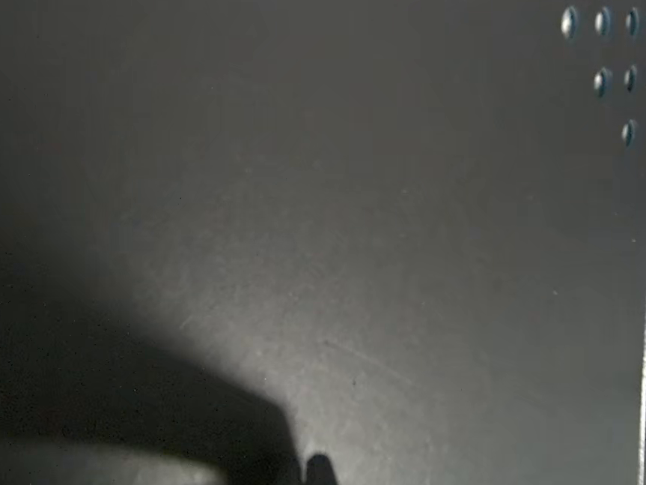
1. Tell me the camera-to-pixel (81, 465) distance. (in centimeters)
8 cm
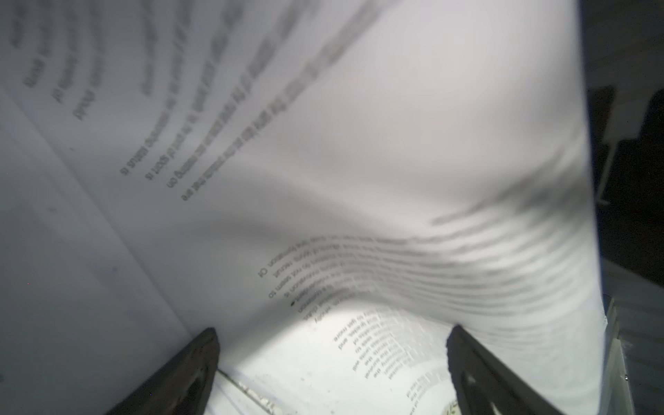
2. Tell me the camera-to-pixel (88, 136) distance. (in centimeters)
7 cm
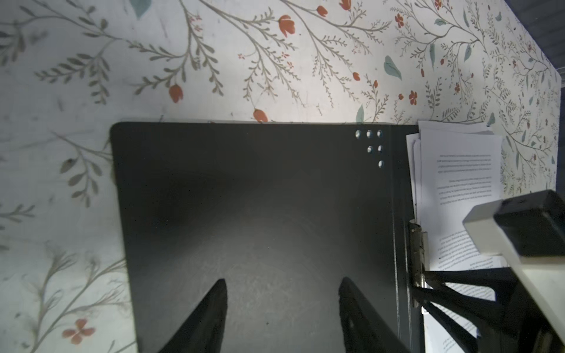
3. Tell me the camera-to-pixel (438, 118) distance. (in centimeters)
26 cm
